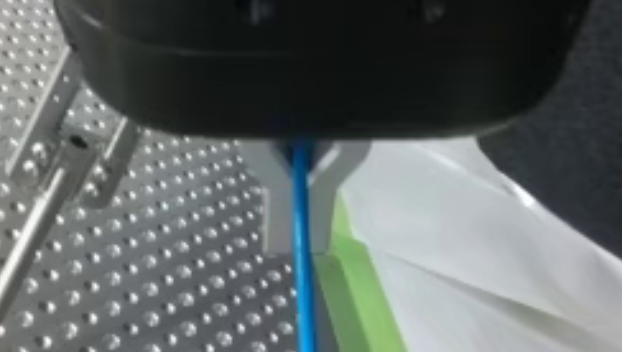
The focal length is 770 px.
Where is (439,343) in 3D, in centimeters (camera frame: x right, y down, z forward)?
(7.9, 10.4, 48.8)

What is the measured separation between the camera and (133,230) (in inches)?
16.02

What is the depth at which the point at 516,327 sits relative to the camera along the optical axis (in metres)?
0.570

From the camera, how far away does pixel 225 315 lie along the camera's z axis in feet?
1.298

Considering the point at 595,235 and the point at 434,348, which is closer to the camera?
the point at 434,348

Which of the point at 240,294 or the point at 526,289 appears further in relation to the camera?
the point at 526,289

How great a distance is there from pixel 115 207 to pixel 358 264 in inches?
6.70

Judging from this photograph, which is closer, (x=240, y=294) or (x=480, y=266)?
(x=240, y=294)

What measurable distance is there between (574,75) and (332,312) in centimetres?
51.0

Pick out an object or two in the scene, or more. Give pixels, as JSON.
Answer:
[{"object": "blue cable", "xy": [307, 294]}]

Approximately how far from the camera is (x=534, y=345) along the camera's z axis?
56.2 centimetres

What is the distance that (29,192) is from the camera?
1.259ft

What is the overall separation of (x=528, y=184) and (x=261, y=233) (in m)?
0.474

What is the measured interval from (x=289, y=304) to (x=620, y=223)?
500 mm

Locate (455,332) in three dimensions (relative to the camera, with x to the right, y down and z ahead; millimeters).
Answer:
(92, 101, 509)

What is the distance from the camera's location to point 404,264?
543mm

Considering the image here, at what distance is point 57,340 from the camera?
1.058ft

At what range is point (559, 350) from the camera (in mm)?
581
